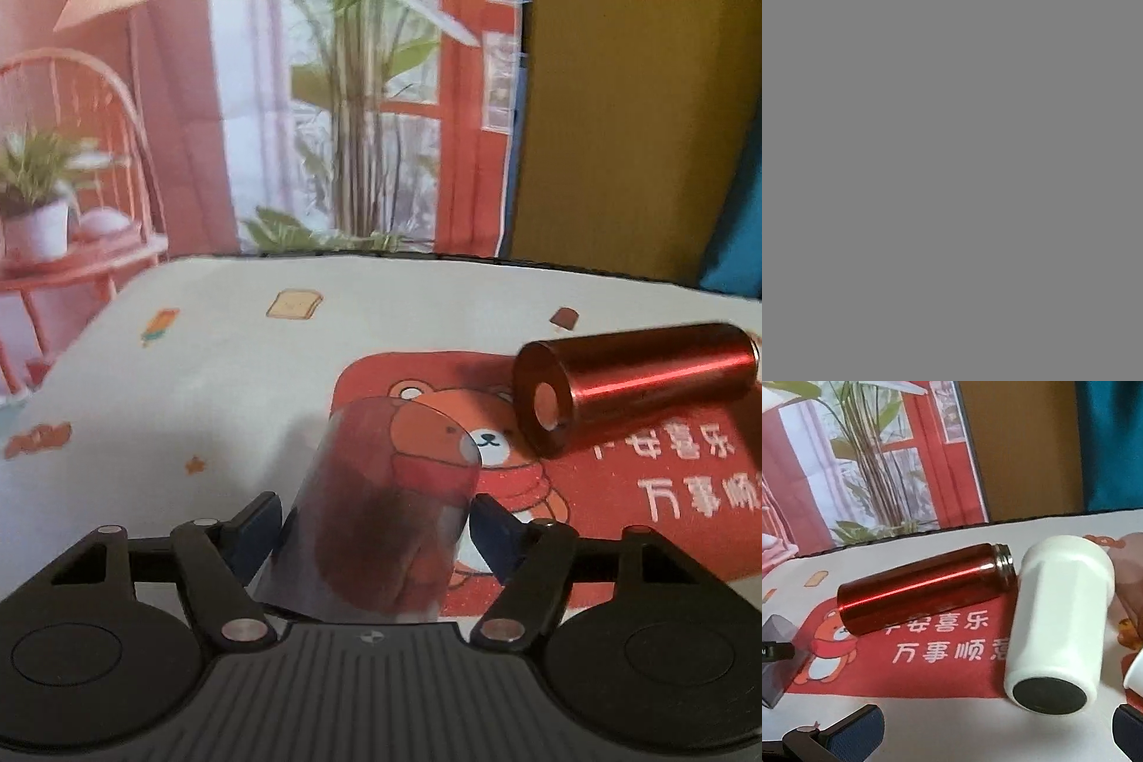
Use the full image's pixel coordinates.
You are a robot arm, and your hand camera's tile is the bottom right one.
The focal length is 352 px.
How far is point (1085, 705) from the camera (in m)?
0.249
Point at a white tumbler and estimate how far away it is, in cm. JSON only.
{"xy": [1058, 625], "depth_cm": 24.7}
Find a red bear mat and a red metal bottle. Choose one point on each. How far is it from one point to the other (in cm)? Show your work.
Red bear mat: at (931, 654), depth ≈ 35.4 cm
Red metal bottle: at (926, 590), depth ≈ 37.0 cm
Difference in the image plane ≈ 6.7 cm
Depth difference = 37.0 − 35.4 = 1.6 cm
Straight-line distance = √(difference in the image plane² + depth difference²) = √(6.7² + 1.6²) = 6.9 cm
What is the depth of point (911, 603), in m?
0.374
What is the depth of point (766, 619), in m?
0.482
